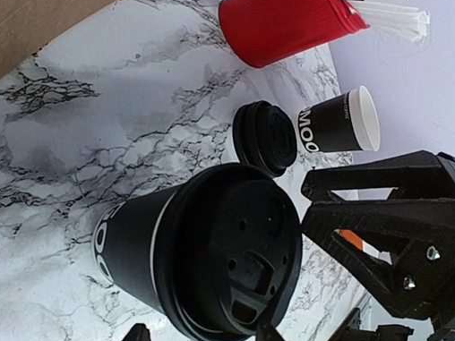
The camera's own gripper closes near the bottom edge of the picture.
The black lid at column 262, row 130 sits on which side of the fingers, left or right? right
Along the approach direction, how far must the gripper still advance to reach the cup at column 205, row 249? 1.0 in
